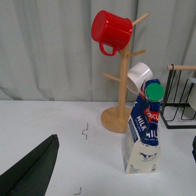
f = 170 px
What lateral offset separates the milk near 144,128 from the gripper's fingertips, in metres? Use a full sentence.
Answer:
The left/right displacement of the milk near 144,128 relative to the tool tip is 0.061 m right.
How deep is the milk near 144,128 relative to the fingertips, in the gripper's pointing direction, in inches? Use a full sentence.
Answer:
The forward offset of the milk near 144,128 from the gripper's fingertips along the tool axis is 6.7 in.
